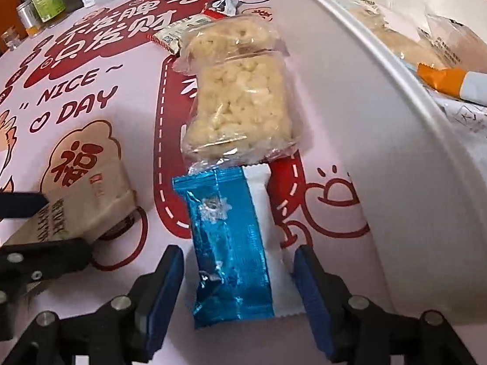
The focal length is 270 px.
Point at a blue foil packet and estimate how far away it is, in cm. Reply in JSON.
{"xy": [243, 276], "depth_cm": 11.1}
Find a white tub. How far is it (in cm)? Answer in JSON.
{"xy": [448, 256], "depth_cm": 5.7}
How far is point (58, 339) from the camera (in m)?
0.06
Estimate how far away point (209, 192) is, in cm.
12.5
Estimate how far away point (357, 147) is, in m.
0.12
